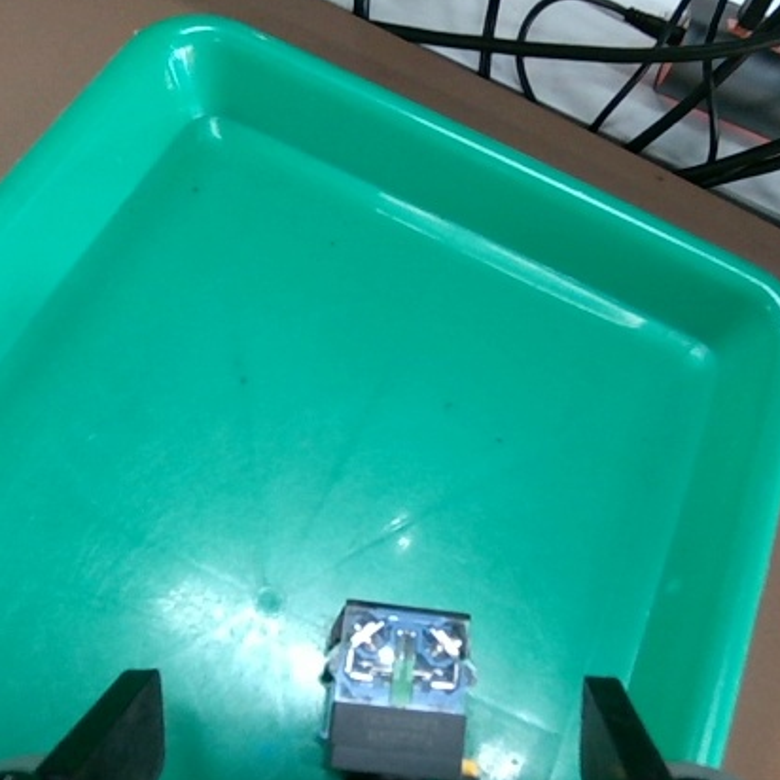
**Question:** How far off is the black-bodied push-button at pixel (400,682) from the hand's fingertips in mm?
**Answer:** 18

